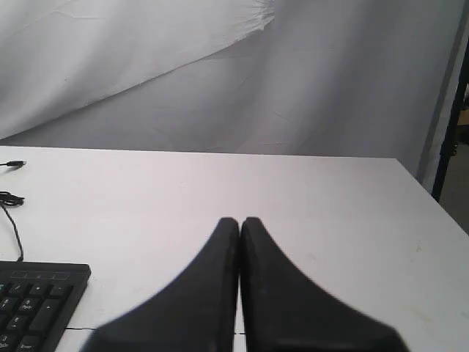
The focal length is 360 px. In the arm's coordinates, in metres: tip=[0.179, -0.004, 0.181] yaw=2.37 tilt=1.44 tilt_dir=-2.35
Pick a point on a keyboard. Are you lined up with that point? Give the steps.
Keyboard: at (36, 304)
Where the gripper would land if it went straight down: below the picture
Error right in the picture: about -0.167 m
Error up in the picture: about 0.137 m
Picture right, in the arm's axes = (cos(yaw), sin(yaw)) = (cos(2.37), sin(2.37)) = (-0.717, 0.697)
Picture up, in the arm's axes = (-sin(yaw), cos(yaw)) = (-0.697, -0.717)
Move = error right * picture right + error up * picture up = -0.167 * (-0.717, 0.697) + 0.137 * (-0.697, -0.717) = (0.024, -0.215) m
Goal = tip + move = (0.179, -0.004) + (0.024, -0.215) = (0.203, -0.219) m
Distance to move = sqrt(0.024^2 + (-0.215)^2) = 0.216 m
Lined up (within 0.02 m)? 0.216 >= 0.02, so no
